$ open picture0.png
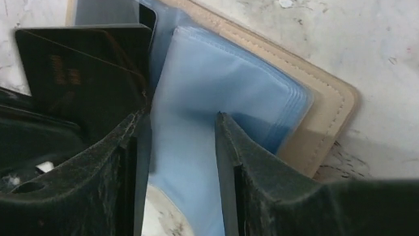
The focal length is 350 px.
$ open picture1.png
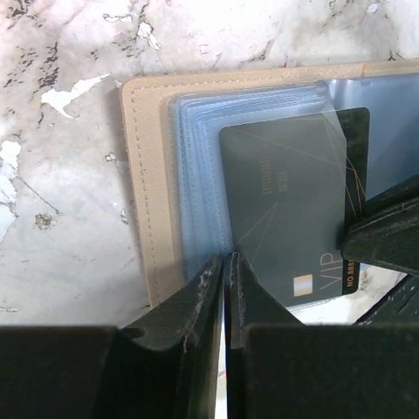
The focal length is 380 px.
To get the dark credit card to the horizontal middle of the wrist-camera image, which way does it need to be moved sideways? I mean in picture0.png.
right

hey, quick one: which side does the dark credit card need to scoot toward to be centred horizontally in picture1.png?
left

